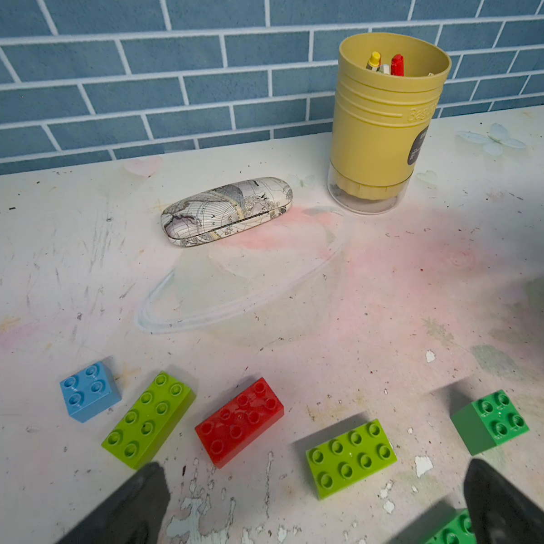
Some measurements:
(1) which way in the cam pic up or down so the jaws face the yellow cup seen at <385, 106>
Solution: up
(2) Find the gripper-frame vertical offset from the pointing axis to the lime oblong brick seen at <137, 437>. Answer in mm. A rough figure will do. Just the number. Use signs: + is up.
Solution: -109
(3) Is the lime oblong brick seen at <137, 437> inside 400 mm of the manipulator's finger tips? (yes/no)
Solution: Yes
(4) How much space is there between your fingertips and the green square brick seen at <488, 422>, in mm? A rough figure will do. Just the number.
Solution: 198
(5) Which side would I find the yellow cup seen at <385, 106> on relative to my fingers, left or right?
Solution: right
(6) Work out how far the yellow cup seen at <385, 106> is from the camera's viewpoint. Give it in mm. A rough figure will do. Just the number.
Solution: 300
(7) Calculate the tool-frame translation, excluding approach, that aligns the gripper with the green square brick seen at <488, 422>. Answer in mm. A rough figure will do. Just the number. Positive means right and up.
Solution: [134, -102]
